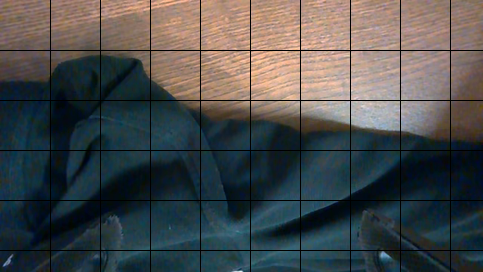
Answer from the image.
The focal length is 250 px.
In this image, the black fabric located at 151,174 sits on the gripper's left.
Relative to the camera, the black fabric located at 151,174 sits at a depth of 16 centimetres.
